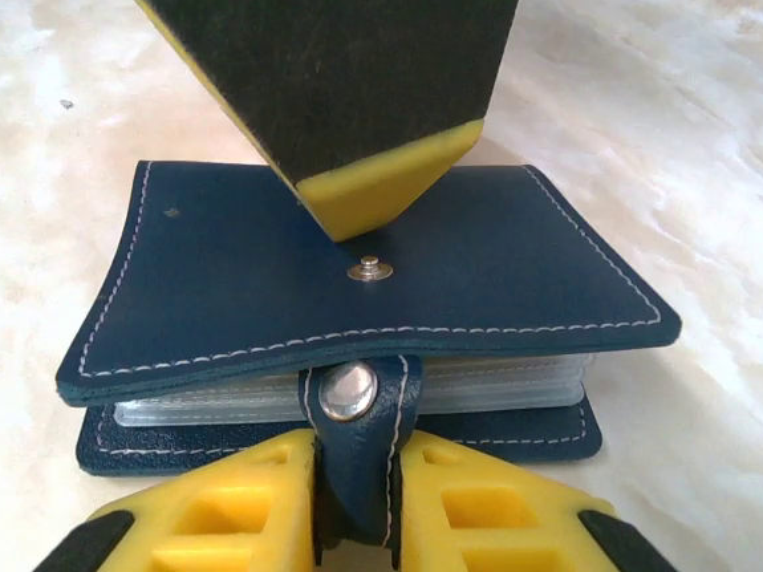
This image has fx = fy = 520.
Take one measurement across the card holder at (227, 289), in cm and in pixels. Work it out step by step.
Physical size ≈ 10.6 cm
Edge pixels: (75, 339), (573, 210)
Size in the image = √((573 - 75)² + (339 - 210)²) = 514 px
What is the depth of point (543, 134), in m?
0.178
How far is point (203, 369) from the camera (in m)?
0.079
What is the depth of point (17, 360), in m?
0.111
